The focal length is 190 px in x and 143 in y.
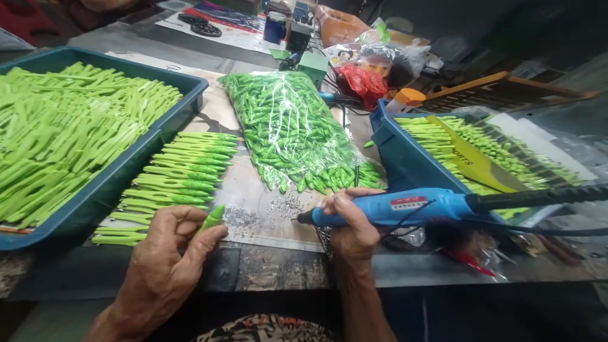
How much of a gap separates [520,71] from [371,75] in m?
4.452

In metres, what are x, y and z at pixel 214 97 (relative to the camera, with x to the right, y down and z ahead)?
(-0.238, -0.260, 0.452)

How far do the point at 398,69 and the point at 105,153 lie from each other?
0.939 metres

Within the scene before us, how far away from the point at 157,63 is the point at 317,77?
470mm

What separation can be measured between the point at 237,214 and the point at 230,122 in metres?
0.283

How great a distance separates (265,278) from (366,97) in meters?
0.807

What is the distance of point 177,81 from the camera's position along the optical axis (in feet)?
1.243

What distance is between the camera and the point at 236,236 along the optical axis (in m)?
0.289

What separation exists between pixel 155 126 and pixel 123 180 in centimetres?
11.5

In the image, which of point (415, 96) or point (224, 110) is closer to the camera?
point (224, 110)

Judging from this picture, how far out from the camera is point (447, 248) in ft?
1.305

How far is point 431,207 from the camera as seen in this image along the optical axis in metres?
0.158

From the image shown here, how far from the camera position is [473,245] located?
0.383 metres

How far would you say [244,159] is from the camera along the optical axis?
0.375 metres

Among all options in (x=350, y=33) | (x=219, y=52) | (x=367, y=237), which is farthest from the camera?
(x=350, y=33)

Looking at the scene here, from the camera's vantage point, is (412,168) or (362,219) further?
(412,168)

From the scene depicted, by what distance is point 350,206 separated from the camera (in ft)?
0.664

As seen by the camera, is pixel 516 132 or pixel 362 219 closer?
pixel 362 219

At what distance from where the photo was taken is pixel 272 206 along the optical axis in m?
0.337

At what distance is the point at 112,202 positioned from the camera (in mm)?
248

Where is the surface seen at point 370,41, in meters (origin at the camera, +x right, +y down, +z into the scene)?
(0.281, -0.730, 0.737)

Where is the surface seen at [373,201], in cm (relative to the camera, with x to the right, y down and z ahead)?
(7.0, 4.0, 20.3)

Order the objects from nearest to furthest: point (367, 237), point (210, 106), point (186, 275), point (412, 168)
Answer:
point (186, 275), point (367, 237), point (412, 168), point (210, 106)
